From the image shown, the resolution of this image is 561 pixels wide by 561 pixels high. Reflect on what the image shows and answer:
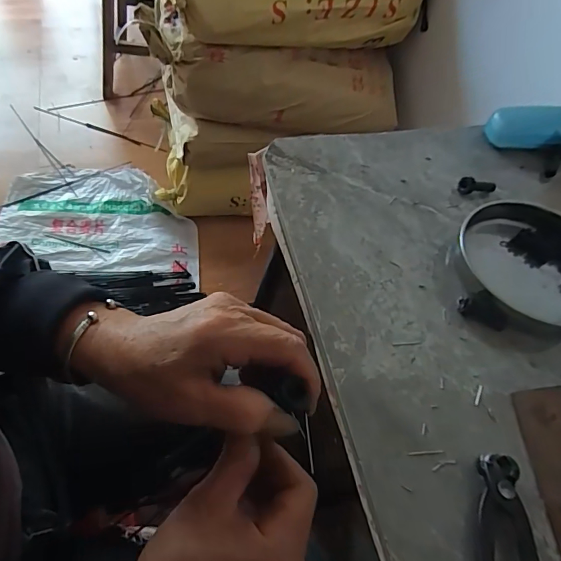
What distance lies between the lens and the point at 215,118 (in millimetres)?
1184

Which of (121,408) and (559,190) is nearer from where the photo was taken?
(121,408)

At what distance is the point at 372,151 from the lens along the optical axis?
0.539 metres

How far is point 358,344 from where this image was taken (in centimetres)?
40.0

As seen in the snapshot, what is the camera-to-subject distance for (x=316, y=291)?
0.420 metres

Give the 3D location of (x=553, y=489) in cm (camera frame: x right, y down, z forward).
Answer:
(19.9, 15.8, 36.1)

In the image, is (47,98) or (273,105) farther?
(47,98)

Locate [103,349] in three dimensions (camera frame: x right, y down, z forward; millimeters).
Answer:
(-102, 40, 233)

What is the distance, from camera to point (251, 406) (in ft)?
0.711

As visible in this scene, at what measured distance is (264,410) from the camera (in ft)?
0.721

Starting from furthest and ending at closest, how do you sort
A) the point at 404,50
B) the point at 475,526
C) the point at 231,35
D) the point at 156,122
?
1. the point at 156,122
2. the point at 404,50
3. the point at 231,35
4. the point at 475,526

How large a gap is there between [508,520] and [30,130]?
5.999 ft

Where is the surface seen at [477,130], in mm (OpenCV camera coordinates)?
(237, -187, 607)

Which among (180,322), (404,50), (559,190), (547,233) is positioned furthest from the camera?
(404,50)

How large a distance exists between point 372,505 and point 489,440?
11.4 centimetres

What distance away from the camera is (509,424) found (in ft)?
1.288

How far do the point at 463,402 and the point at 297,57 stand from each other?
1.033 m

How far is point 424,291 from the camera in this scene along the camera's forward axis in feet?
1.461

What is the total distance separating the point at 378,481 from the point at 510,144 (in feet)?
1.432

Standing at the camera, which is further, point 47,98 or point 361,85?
point 47,98

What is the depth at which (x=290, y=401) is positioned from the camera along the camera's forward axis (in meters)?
0.229

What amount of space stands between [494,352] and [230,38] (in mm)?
921

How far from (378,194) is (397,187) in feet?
0.087
